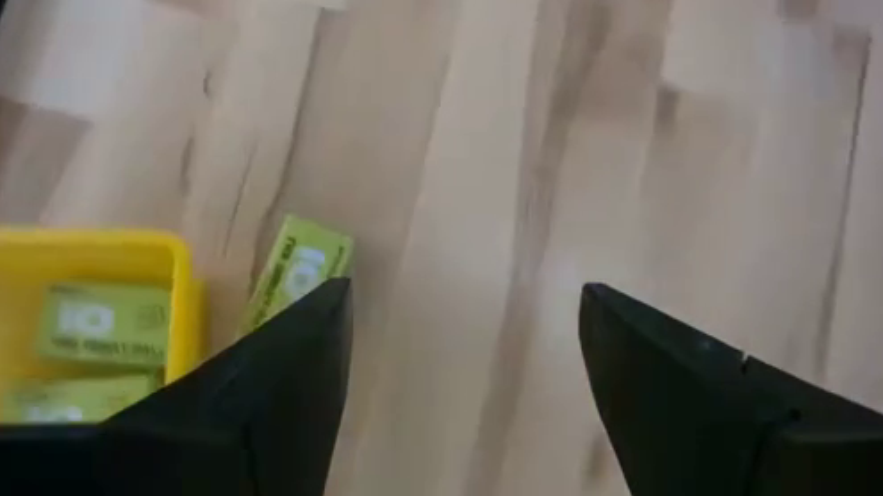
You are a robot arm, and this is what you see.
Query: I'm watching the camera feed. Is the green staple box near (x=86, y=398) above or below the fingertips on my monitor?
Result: Below.
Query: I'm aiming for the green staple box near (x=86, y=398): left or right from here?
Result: Left.
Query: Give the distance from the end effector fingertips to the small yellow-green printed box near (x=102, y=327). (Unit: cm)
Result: 17.5 centimeters.
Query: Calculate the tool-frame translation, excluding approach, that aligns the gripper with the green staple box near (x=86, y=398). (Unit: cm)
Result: Left 13.8 centimeters and down 9.1 centimeters.
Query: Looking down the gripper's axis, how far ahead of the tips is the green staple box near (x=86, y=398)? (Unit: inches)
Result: 3.4 inches.
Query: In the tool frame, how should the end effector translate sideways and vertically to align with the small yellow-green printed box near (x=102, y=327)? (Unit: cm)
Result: Left 13.2 centimeters and down 6.5 centimeters.
